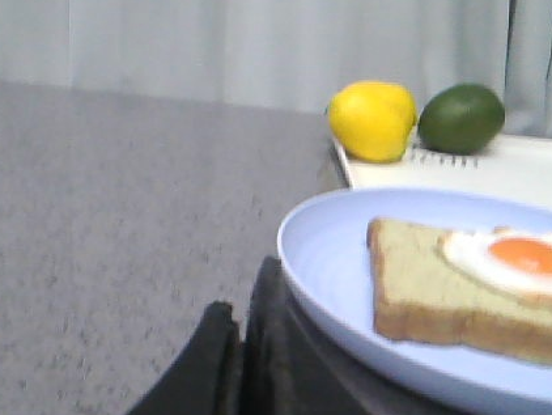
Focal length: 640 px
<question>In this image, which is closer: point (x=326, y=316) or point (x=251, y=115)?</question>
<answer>point (x=326, y=316)</answer>
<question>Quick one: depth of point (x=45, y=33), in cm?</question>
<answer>74.3</answer>
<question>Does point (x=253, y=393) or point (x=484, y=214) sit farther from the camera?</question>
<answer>point (x=484, y=214)</answer>
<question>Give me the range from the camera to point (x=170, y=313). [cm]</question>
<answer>31.9</answer>
